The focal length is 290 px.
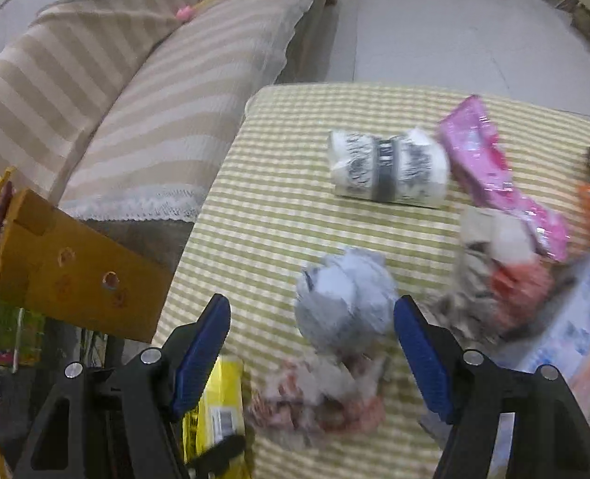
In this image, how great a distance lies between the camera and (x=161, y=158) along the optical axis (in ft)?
1.460

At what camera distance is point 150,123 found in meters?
0.523

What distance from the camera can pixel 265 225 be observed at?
0.797 feet

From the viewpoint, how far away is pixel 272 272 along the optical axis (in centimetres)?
22.2

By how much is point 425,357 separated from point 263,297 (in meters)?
0.153

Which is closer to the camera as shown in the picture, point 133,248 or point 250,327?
point 250,327

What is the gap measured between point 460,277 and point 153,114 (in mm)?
645

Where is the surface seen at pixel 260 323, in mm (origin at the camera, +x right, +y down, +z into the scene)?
(-27, 63, 210)

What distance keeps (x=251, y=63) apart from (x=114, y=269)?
46.9 centimetres

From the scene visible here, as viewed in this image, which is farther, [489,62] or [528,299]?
[489,62]

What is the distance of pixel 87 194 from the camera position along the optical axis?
1.696 feet

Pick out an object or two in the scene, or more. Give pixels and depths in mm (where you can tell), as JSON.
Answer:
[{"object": "blue-white carton", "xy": [577, 324]}, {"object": "crumpled red-and-white wrapper", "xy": [315, 398]}, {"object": "crumpled grey-blue paper ball", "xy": [343, 300], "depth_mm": 140}, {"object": "paper cup", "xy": [385, 170], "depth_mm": 183}, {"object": "pink wrapper", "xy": [493, 165], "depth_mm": 163}]

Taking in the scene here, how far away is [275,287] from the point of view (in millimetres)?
217

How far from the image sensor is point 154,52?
0.802m

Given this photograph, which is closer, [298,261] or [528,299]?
[528,299]

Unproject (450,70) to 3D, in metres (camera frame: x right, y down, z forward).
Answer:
(0.572, -0.629, 0.818)

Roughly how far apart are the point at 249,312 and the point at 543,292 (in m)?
0.195

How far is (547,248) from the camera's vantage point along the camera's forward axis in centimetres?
12.4
